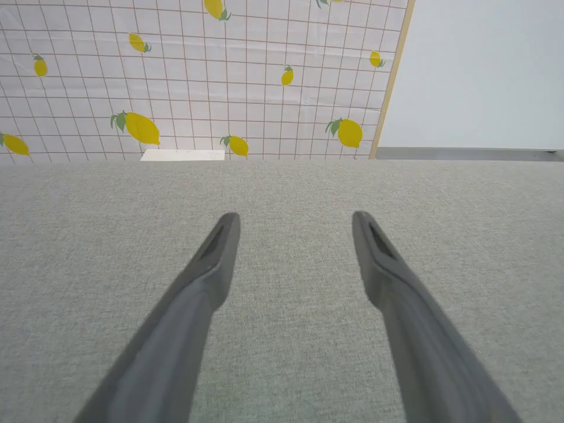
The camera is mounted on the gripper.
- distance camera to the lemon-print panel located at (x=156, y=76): 26.9 inches.
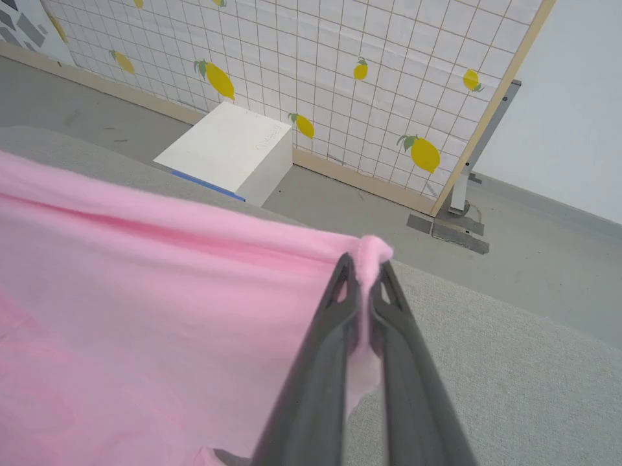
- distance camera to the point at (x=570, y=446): 11.3 inches.
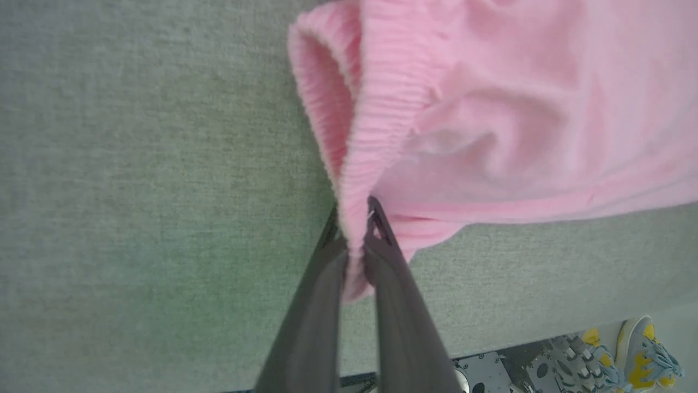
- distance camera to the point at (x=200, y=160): 3.4 inches.
